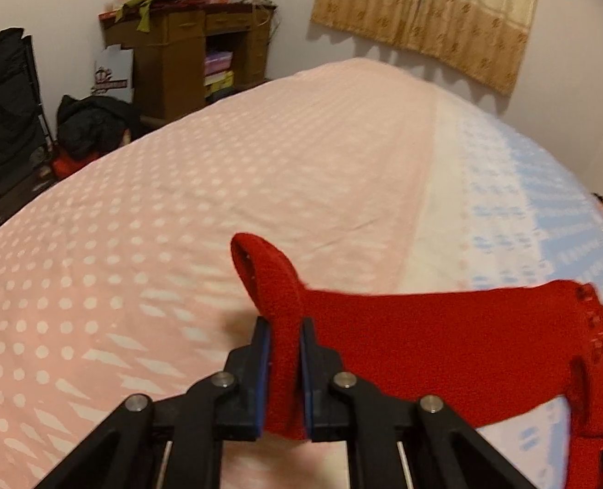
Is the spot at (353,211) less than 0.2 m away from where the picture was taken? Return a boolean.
False

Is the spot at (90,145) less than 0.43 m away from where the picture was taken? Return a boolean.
False

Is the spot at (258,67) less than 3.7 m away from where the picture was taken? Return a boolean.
True

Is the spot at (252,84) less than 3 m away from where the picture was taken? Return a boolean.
True

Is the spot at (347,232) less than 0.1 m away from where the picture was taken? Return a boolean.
False

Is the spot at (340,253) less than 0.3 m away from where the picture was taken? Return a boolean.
True

